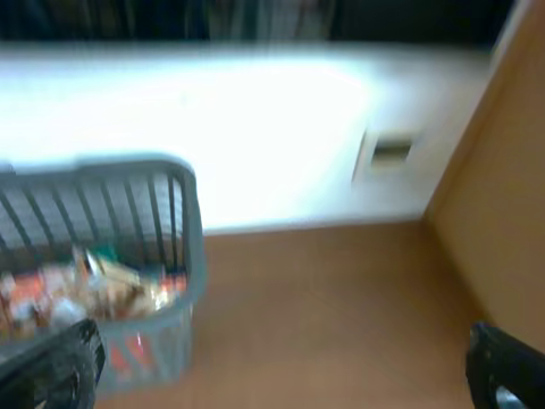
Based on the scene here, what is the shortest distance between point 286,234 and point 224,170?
0.742ft

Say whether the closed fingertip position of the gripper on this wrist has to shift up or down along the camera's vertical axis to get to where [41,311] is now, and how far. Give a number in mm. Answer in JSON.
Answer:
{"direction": "down", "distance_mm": 120}

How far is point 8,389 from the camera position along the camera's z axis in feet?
0.215

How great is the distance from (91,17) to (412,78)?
524mm

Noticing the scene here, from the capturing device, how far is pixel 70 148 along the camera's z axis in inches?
25.95

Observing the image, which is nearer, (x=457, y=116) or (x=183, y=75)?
(x=183, y=75)

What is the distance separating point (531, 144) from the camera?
612 millimetres

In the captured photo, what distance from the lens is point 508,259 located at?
0.680 m

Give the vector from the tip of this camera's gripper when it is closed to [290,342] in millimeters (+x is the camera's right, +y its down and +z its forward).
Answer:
(30, 220, 584)

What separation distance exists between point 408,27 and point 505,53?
0.679ft

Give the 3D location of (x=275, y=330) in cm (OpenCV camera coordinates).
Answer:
(0.6, 23.6, 69.4)

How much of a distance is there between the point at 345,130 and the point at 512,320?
48.0cm

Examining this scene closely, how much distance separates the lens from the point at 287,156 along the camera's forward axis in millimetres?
740

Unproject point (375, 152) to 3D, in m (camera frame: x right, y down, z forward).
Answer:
(0.215, -0.108, 0.761)

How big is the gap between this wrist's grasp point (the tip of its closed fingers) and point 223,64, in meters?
0.560

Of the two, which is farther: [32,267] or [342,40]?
[32,267]

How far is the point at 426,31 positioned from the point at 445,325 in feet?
1.801

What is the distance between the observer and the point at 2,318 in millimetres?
548

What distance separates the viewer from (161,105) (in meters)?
0.624

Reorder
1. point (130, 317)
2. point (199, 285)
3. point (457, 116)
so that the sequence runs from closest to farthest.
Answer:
point (199, 285) → point (130, 317) → point (457, 116)

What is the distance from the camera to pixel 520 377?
2.82 inches

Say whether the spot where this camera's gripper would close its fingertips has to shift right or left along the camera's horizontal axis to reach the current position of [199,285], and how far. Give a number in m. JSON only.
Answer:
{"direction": "left", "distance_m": 0.088}

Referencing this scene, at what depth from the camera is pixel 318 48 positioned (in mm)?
596

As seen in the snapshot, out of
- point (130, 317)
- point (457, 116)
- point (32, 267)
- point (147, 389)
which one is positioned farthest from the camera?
point (457, 116)

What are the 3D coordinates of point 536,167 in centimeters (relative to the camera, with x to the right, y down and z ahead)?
(44.8, -6.3, 60.4)

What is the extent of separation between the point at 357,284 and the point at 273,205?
252mm

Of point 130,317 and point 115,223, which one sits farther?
point 115,223
